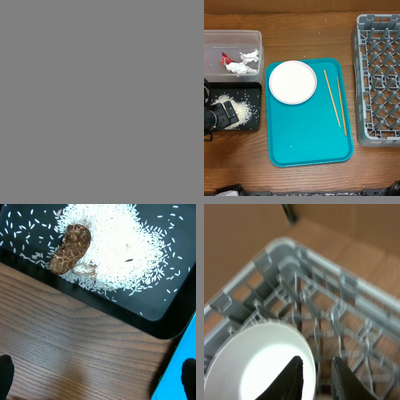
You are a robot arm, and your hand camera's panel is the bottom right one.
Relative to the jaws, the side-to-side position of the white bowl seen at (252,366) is 80 mm to the left.
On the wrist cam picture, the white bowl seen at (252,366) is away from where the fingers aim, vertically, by 94 mm down.
